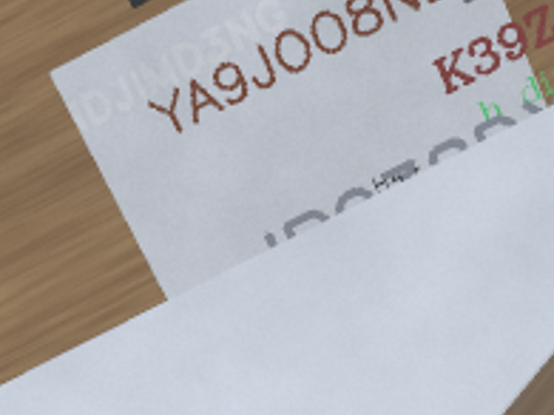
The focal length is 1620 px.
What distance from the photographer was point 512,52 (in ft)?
1.18

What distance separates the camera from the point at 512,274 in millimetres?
374

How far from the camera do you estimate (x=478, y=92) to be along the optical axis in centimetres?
36.0

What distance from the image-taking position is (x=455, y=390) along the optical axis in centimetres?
37.9

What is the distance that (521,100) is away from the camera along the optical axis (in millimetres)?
362

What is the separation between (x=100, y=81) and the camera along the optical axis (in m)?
0.34
